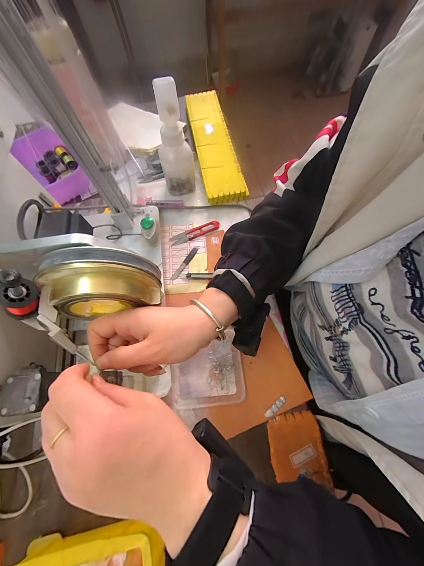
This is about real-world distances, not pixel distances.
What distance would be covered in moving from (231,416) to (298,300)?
0.21 metres

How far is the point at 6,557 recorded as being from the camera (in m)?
0.27

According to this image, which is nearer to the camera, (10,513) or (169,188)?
(10,513)

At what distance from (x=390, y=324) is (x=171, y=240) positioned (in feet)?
1.17

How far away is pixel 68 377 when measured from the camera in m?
0.16

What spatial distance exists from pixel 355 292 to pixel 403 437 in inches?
4.78

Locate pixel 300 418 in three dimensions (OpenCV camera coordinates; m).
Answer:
(0.123, 0.187, 0.304)

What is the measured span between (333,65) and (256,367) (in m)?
2.12

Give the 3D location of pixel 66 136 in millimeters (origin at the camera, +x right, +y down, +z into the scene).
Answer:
(-175, -177, 266)

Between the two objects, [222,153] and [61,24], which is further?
[222,153]

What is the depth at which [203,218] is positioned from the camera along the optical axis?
451 millimetres

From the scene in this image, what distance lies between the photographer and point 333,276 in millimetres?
221

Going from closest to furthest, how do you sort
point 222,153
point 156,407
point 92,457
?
point 92,457
point 156,407
point 222,153

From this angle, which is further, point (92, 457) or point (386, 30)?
point (386, 30)

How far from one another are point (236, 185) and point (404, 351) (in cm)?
39.2

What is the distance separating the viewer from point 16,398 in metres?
0.24

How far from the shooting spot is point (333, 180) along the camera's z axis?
0.19m

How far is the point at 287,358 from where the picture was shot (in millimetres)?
344

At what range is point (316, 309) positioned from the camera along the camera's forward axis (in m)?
0.26

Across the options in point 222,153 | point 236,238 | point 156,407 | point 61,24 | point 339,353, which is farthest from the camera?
point 222,153

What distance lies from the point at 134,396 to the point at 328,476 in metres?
0.28

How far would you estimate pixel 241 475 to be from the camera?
6.69 inches

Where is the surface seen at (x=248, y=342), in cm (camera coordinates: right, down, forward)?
(4.6, 7.4, 27.5)
